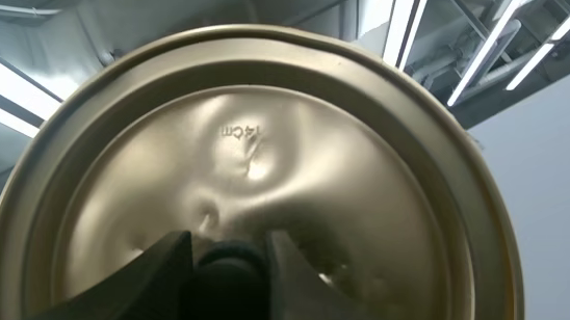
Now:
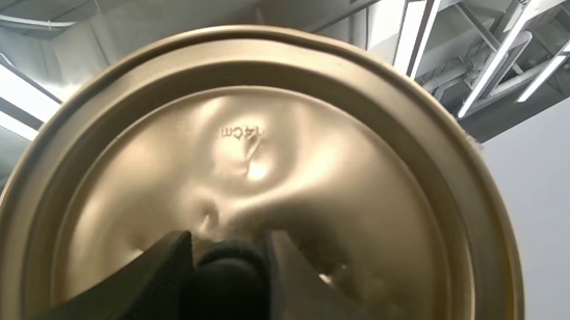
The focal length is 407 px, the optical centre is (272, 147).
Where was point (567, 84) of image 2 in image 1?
[554, 72]
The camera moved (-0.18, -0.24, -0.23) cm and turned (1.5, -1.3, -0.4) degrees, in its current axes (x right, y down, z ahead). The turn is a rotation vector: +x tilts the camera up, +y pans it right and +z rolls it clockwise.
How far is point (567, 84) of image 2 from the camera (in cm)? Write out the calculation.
Match in image 1: (554, 72)
Lens distortion: small
Without the rotation = (554, 72) rotated by (-1.5, 1.3, 0.4) degrees = (567, 84)
Parallax in x = 567 − 567 = 0 px, too small to triangulate
Depth ≈ 368.7 cm
